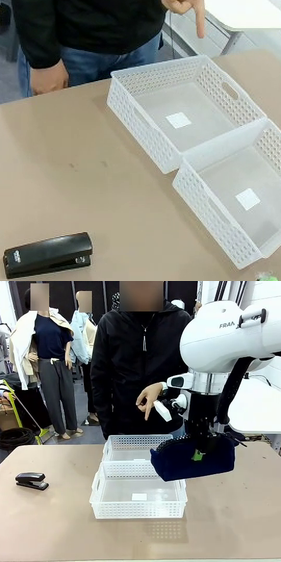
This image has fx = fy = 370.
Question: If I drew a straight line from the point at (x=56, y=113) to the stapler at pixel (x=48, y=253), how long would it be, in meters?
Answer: Roughly 0.294 metres in a straight line.

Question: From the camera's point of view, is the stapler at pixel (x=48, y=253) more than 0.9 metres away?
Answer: nope

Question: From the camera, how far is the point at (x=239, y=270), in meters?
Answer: 0.593 metres from the camera.

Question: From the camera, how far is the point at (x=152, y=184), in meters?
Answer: Estimated at 0.645 metres.

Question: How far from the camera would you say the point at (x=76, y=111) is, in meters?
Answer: Estimated at 0.693 metres.

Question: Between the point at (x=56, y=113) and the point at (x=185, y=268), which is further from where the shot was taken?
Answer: It would be the point at (x=56, y=113).

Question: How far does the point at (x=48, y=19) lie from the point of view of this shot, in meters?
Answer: Roughly 0.668 metres.

